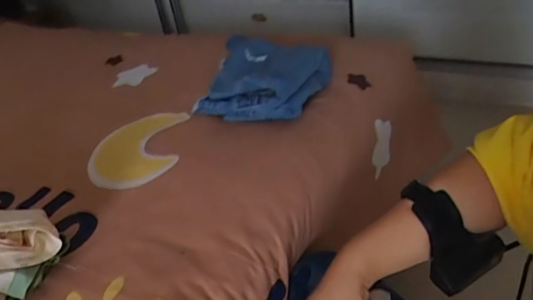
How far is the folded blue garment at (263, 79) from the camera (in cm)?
84.1
